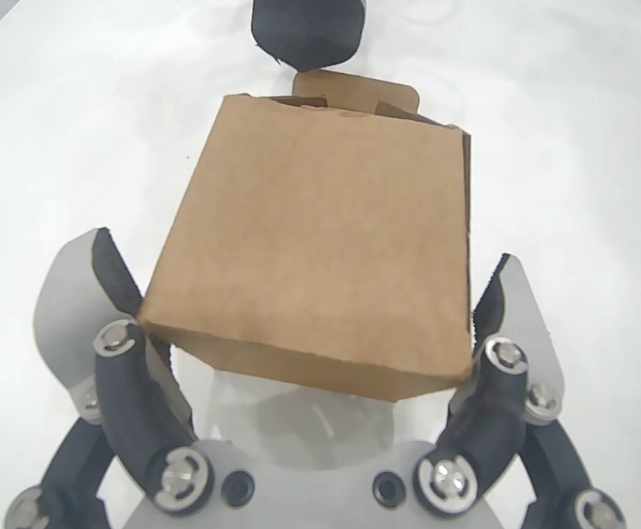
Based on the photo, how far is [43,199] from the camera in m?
0.191

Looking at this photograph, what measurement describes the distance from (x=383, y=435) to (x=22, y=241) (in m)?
0.205

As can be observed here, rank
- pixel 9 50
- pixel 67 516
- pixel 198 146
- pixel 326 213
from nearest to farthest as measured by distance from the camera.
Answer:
1. pixel 67 516
2. pixel 326 213
3. pixel 198 146
4. pixel 9 50

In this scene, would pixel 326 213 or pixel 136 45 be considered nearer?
pixel 326 213

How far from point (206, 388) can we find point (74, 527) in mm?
90

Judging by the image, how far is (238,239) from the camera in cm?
9.1

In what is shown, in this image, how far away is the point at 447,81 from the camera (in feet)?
0.781

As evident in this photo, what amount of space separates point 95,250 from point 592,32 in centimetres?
38.7

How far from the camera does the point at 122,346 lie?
0.078 m

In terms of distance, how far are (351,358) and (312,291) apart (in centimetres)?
1.8

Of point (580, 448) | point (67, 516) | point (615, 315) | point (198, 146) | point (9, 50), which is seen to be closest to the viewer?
point (67, 516)

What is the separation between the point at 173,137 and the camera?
0.211 metres

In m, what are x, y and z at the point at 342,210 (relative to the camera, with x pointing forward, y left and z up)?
(0.095, -0.006, 0.014)

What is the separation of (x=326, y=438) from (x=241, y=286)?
0.310 ft

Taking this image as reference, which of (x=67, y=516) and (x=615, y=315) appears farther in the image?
(x=615, y=315)

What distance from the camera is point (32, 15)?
25.9cm

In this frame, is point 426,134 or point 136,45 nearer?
point 426,134

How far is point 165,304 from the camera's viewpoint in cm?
8.4

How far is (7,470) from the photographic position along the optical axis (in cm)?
13.9

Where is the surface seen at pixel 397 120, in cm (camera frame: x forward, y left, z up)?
(10.9, -2.4, 4.5)

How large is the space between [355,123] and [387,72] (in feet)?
0.542

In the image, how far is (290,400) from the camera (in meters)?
0.155

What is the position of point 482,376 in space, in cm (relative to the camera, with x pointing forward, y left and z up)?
(8.2, -3.7, -2.6)
